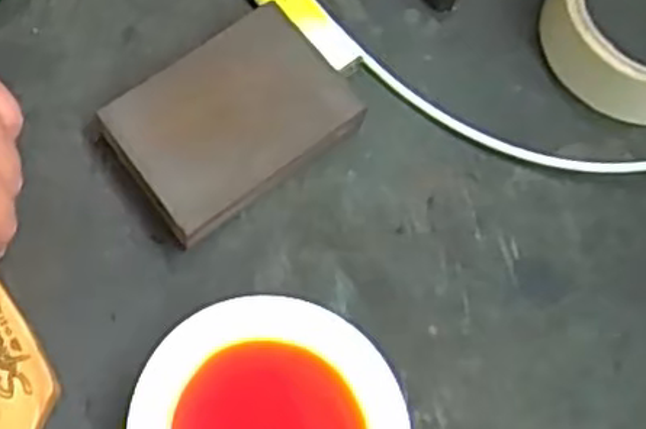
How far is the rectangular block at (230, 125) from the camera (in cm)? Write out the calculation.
Endpoints: (137, 182), (318, 52)
Real span ≈ 10.1 cm
Apparent span = √((318 - 137)² + (182 - 52)²) = 223 px
Focal length ≈ 890 px
Distance from the camera = focal length · real span / apparent span = 890 · 10.1 / 223 = 40.3 cm
